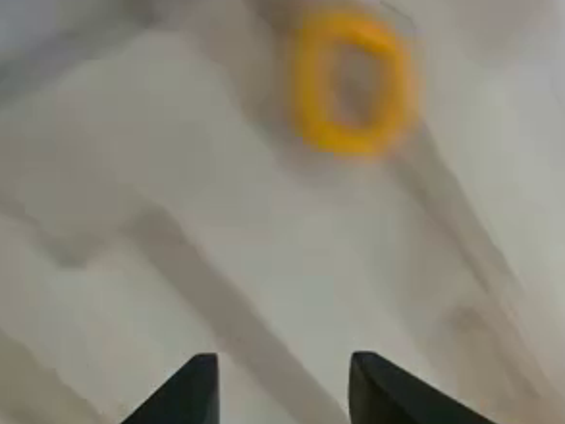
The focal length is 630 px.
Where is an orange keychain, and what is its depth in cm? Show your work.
Pixel: (332, 29)
Opposite edges: (353, 8), (353, 155)
Apparent size = 155 − 8 = 147 px
Physical size ≈ 5.4 cm
Depth = focal length × physical size ÷ apparent size = 630 × 5.4 ÷ 147 = 23.1 cm
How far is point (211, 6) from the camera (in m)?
0.224
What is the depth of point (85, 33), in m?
0.215
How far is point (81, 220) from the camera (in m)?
0.232
